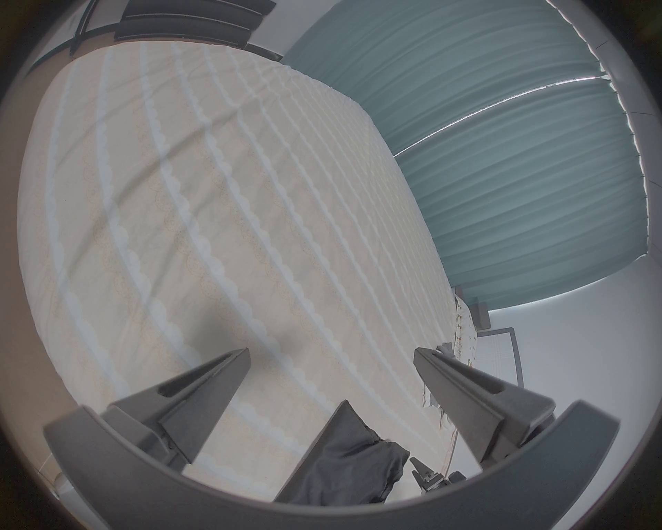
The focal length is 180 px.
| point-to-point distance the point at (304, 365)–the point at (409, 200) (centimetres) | 100.2 |
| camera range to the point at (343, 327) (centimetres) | 30.0 |
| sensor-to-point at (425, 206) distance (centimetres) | 137.4 |
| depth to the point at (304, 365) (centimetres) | 22.7 |
